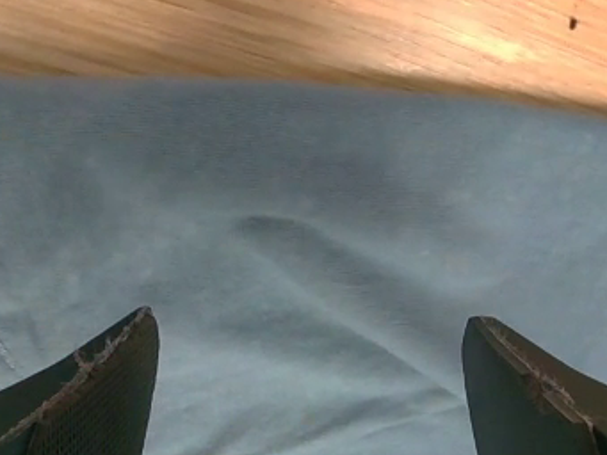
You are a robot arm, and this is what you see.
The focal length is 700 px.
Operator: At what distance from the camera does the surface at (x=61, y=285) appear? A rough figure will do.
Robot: around 182 mm
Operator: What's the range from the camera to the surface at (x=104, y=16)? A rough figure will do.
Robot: around 152 mm
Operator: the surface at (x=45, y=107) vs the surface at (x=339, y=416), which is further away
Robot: the surface at (x=339, y=416)
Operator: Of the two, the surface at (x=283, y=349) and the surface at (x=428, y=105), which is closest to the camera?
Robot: the surface at (x=428, y=105)
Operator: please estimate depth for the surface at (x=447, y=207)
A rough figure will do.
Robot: around 188 mm
